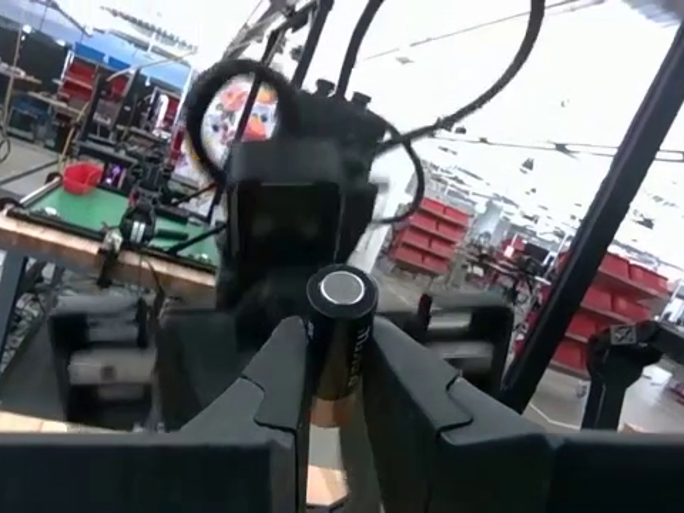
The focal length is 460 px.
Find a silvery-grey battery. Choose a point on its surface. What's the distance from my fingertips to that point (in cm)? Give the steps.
Where the fingertips would meet: at (340, 340), depth ≈ 11.0 cm
Silvery-grey battery: at (341, 285), depth ≈ 9.2 cm
Forward = object depth − fingertip depth = 9.2 − 11.0 = -1.8 cm
Right of the fingertips ≈ -0.2 cm
Down from the fingertips ≈ -1.4 cm
Total distance = √(forward² + right² + down²) = √((-1.8)² + (-0.2)² + (-1.4)²) = 2.3 cm
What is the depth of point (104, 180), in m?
2.388
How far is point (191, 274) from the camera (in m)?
1.565
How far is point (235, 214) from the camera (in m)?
0.185
